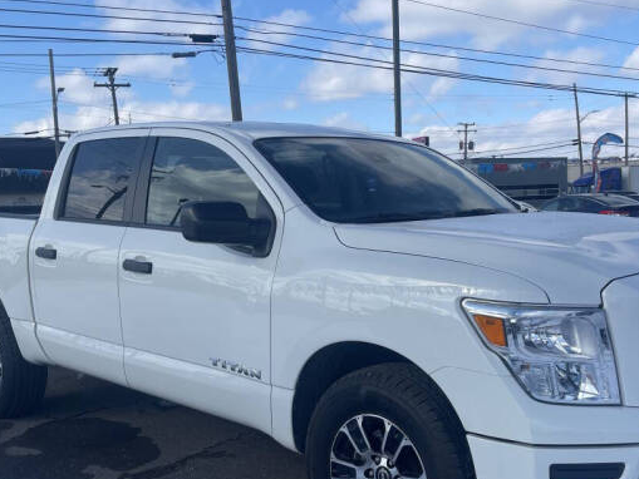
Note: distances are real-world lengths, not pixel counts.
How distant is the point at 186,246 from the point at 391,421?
1501 mm

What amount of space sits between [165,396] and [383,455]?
1.58 meters

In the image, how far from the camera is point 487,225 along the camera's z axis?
11.5 ft

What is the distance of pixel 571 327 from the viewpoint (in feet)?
8.71

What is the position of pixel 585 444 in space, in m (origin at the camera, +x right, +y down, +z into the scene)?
(0.90, 0.69, 2.59)

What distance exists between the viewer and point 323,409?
3.27 m

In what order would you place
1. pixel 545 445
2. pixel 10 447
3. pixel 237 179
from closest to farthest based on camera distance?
pixel 545 445
pixel 237 179
pixel 10 447

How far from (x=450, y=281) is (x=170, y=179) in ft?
6.83

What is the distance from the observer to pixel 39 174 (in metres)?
50.1

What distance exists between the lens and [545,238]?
313cm

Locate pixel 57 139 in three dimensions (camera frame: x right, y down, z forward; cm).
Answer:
(-1402, -534, 4382)

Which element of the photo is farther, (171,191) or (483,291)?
(171,191)

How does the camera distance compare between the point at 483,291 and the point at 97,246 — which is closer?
the point at 483,291

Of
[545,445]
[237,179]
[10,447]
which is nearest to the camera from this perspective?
[545,445]

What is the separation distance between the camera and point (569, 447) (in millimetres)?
2593

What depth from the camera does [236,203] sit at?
3592 millimetres

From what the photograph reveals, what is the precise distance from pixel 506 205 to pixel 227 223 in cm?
182

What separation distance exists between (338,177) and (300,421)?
1228mm

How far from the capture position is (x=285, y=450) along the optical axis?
483 centimetres

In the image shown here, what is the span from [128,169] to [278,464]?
192cm

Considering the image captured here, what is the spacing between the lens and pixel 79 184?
201 inches

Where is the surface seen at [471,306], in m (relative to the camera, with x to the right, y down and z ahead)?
(0.54, 0.24, 2.77)

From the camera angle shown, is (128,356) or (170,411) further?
(170,411)
